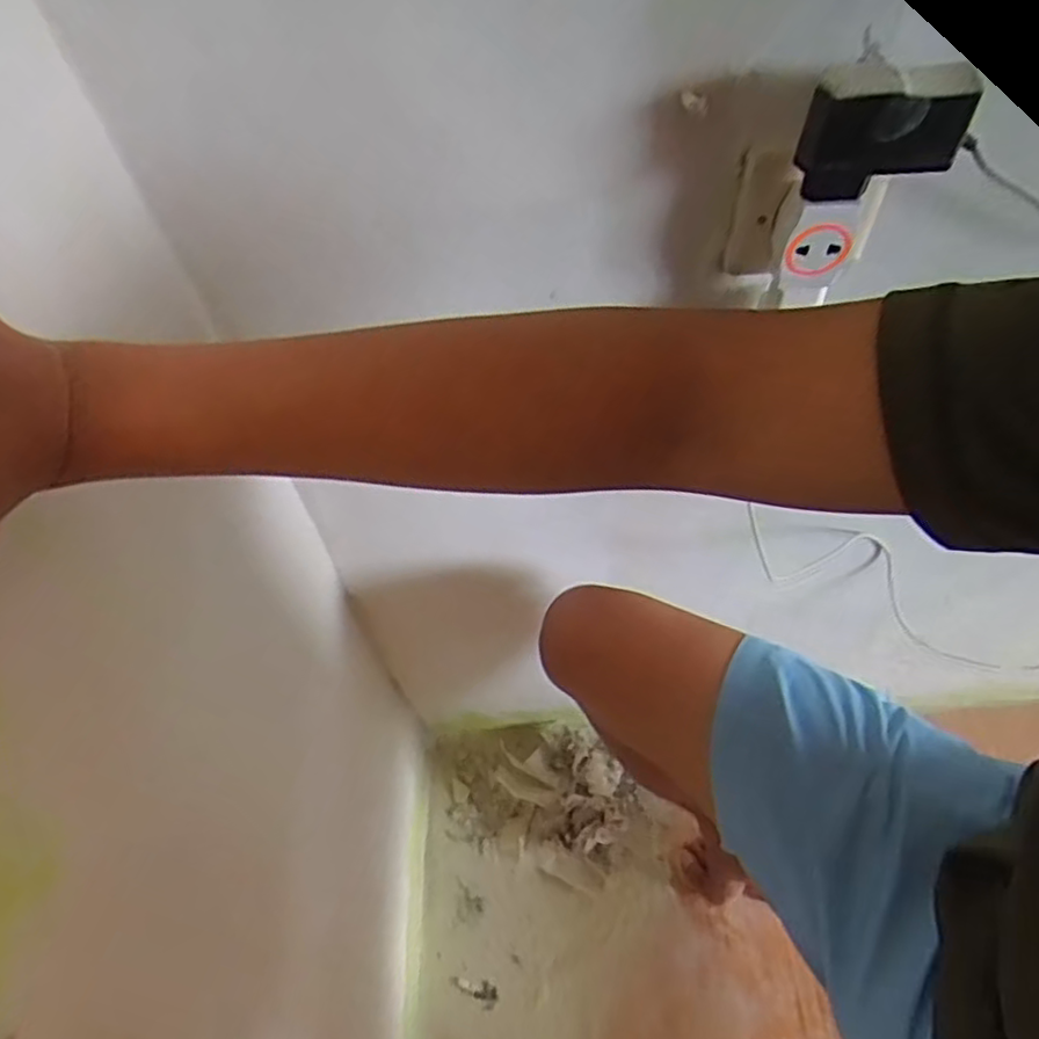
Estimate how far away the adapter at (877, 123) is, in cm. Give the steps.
Endpoints: (800, 132), (966, 132)
Real span ~ 8.1 cm
Apparent span = 966 - 800 = 166 px
Focal length ~ 760 px
Depth = focal length * real span / apparent span = 760 * 8.1 / 166 = 37.1 cm
